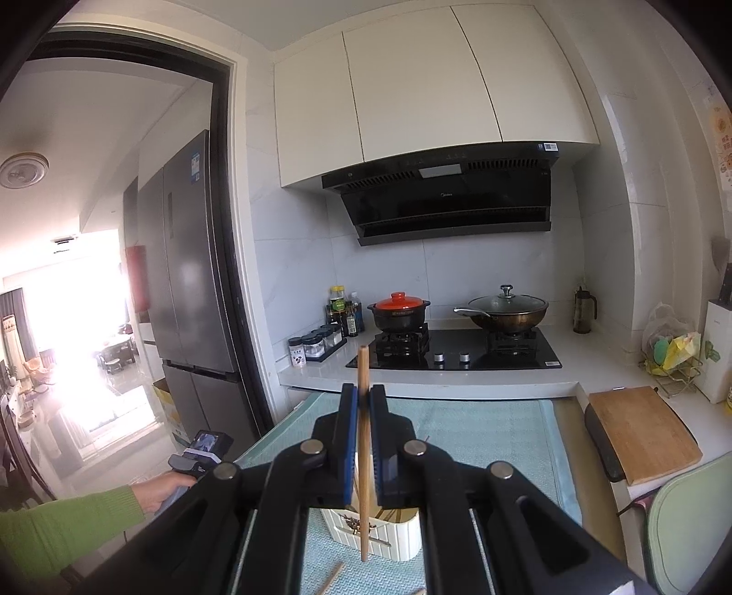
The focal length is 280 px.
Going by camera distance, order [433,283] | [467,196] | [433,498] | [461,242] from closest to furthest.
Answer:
[433,498], [467,196], [461,242], [433,283]

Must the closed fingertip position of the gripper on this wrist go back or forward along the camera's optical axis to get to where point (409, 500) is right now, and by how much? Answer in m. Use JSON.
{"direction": "back", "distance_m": 0.068}

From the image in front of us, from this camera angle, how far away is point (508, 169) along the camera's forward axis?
2.811 ft

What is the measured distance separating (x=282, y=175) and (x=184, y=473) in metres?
1.12

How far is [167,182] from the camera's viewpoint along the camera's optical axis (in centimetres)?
104.4

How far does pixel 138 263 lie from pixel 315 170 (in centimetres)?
127.8

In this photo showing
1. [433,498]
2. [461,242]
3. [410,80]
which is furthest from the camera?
[461,242]

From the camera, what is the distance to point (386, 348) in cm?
109.7

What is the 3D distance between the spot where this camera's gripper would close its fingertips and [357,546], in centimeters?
40.7

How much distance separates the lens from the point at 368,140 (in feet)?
2.90

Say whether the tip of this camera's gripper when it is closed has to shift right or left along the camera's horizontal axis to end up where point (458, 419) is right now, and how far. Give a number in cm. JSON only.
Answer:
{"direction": "right", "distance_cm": 26.1}

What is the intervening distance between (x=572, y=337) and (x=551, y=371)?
1.158 ft

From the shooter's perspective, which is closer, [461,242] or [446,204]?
[446,204]

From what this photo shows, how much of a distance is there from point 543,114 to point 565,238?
597mm

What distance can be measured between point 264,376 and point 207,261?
1.679 feet

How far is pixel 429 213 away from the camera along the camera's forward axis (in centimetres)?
110.7

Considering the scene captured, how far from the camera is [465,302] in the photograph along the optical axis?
4.181 feet

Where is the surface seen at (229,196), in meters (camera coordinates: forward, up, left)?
(0.851, 0.426, 0.467)

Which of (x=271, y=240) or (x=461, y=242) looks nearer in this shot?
(x=271, y=240)

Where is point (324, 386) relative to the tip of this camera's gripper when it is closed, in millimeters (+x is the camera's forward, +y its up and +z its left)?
(833, -209, 132)

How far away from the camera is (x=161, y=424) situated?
2.05m

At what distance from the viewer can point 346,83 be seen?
84.1cm

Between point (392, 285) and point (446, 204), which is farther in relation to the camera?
point (392, 285)

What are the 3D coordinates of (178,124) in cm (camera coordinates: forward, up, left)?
(95.7, 98.8, 94.0)

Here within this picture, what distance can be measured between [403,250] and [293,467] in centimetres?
133.5

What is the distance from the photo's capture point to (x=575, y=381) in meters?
0.62

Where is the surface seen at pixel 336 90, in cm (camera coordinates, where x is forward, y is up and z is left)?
(86.5, 92.0, 10.2)
